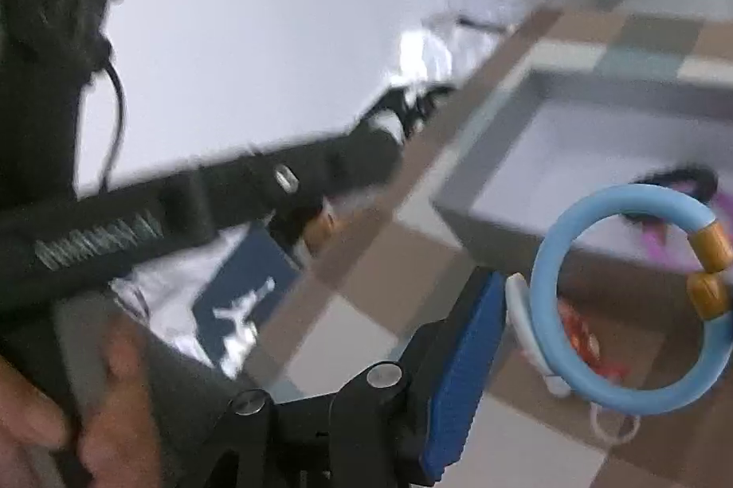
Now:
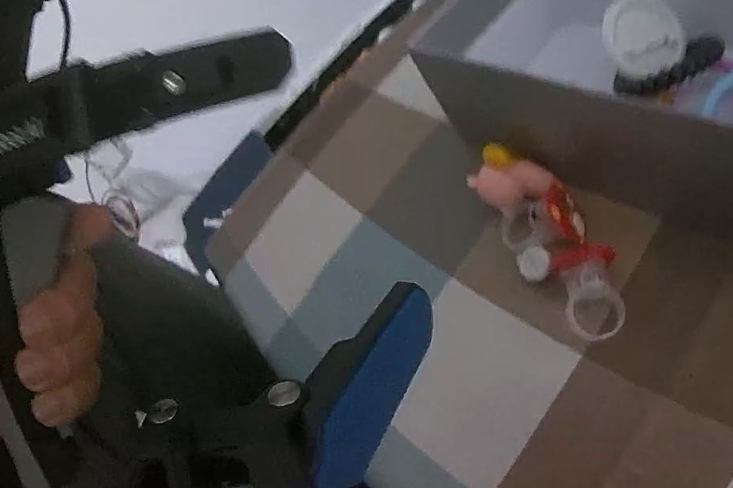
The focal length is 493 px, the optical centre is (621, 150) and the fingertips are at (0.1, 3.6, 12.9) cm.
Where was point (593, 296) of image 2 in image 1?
[611, 404]
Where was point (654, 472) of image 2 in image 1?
out of view
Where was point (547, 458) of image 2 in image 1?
out of view
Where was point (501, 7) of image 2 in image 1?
[506, 149]
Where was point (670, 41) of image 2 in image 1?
[659, 174]
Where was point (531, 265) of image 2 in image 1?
[557, 383]
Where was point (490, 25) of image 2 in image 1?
[497, 165]
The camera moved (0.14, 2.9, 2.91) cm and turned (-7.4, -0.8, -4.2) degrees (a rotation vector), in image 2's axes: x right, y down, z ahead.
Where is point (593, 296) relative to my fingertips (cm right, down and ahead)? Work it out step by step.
In image 1: (611, 404)
Lens distortion: too large to triangulate
Depth ≈ 16.0 cm
Right of the camera ≈ -0.9 cm
Down from the camera ≈ 4.9 cm
From the fingertips = (right, down, depth) - fingertips = (-0.9, 4.9, 16.0) - (0.1, 3.6, 12.9) = (-1.0, 1.3, 3.1) cm
Between the fingers? no
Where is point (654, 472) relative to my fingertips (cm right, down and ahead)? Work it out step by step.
In image 1: out of view, so can't triangulate
Depth ≈ 12.6 cm
Right of the camera ≈ 1.0 cm
Down from the camera ≈ 9.7 cm
From the fingertips = (right, down, depth) - fingertips = (1.0, 9.7, 12.6) - (0.1, 3.6, 12.9) = (0.9, 6.1, -0.3) cm
Between the fingers? no
